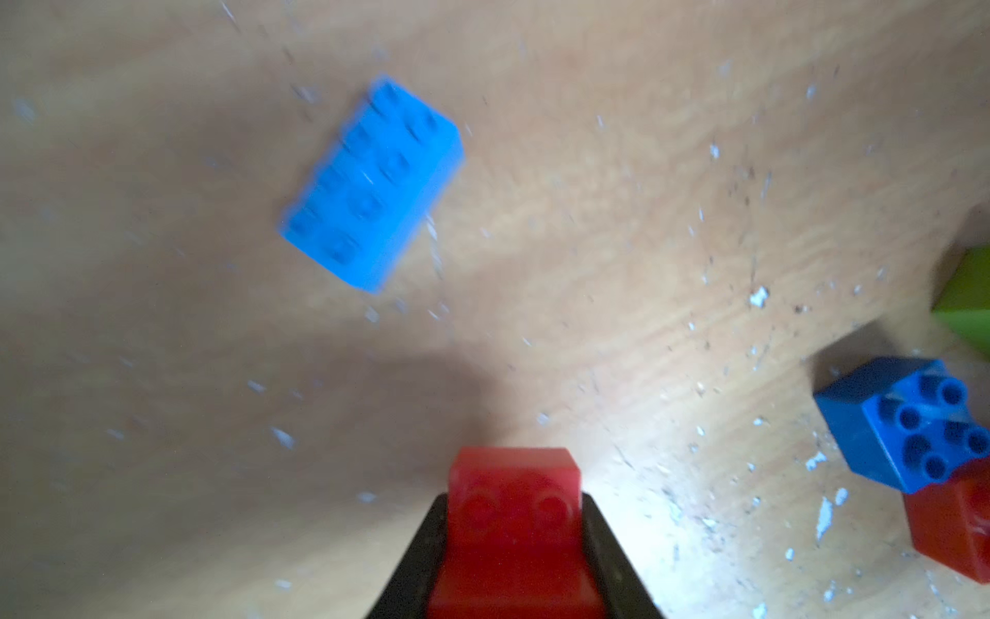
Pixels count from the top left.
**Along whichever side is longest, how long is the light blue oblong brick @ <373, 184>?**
6 centimeters.

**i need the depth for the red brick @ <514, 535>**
The red brick @ <514, 535> sits about 8 centimeters away.

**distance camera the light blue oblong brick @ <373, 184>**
That's 12 centimeters.

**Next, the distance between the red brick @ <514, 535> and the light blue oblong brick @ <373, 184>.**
They're about 11 centimeters apart.

